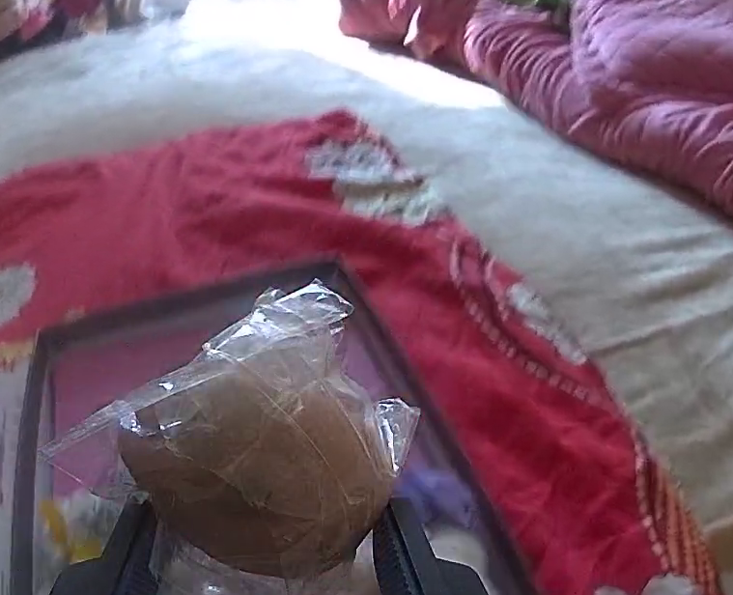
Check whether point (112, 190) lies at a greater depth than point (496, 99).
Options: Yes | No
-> No
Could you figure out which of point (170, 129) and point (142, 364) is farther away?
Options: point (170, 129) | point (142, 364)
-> point (170, 129)
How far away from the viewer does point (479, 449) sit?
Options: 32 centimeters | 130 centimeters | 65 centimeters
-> 32 centimeters
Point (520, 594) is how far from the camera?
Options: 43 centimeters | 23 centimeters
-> 23 centimeters
